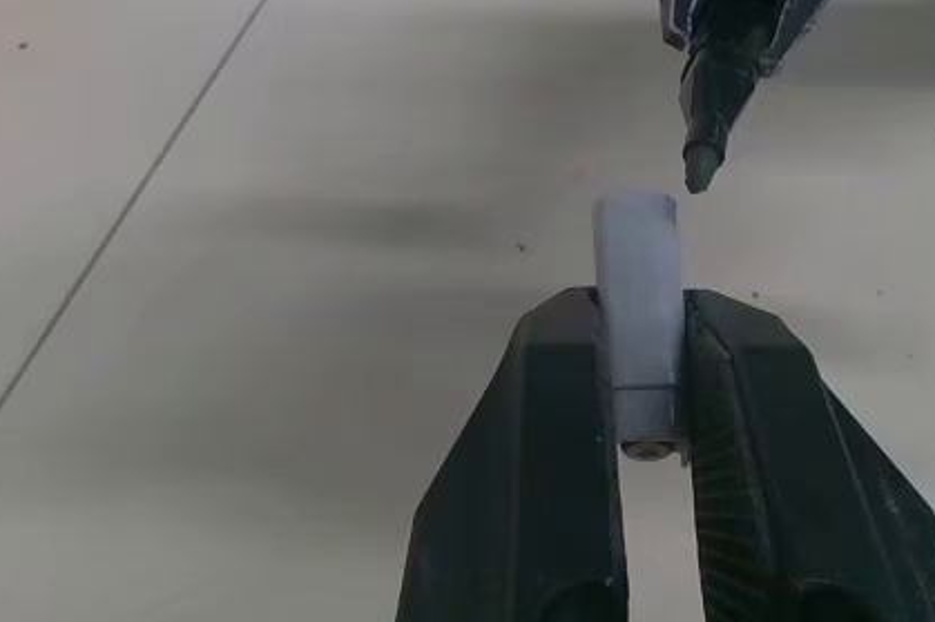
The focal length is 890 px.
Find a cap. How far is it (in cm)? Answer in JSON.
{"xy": [639, 315], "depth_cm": 9.3}
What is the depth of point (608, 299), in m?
0.094
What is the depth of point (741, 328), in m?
0.084
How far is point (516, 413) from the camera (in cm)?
7.2
